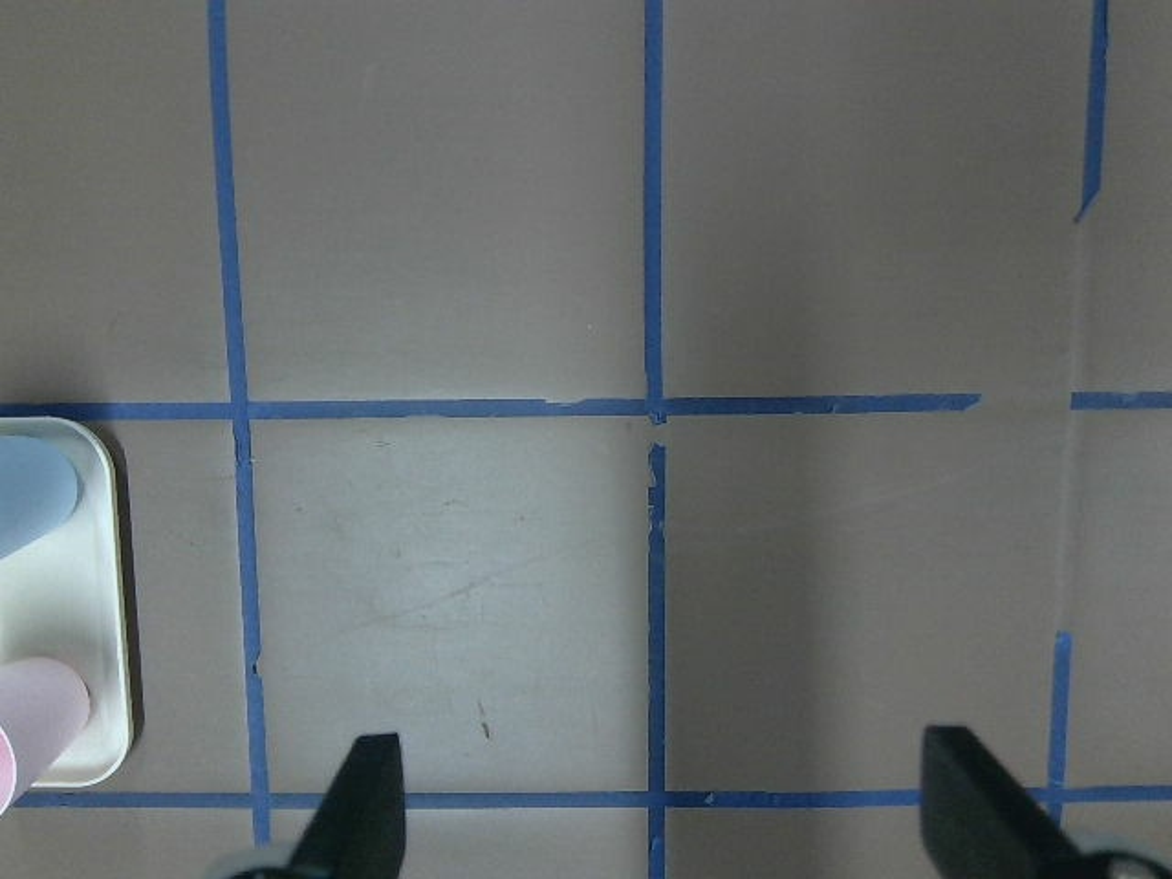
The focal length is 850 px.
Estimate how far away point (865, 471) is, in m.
0.49
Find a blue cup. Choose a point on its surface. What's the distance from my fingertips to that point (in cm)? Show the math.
Where the fingertips would meet: at (657, 747), depth ≈ 16.0 cm
Blue cup: at (28, 497), depth ≈ 44.3 cm
Ahead = object depth - fingertip depth = 44.3 - 16.0 = 28.3 cm
Right of the fingertips ≈ -30.7 cm
Down from the fingertips ≈ -2.9 cm
Straight-line distance = √(ahead² + right² + down²) = √(28.3² + (-30.7)² + (-2.9)²) = 41.9 cm
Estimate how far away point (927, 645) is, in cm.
50.4
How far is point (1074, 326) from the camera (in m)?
0.48
